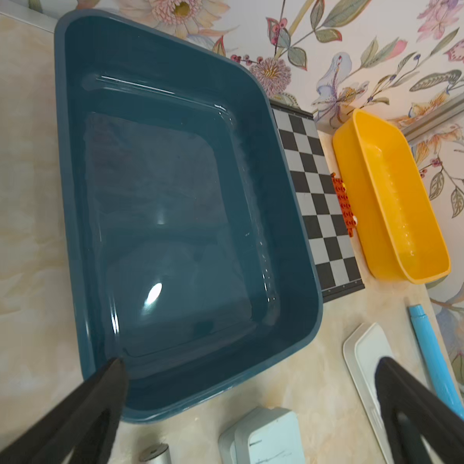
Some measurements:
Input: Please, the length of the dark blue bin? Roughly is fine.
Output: 35 centimetres.
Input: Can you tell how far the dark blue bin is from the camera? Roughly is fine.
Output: 29 centimetres.
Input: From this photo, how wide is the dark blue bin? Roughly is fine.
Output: 25 centimetres.
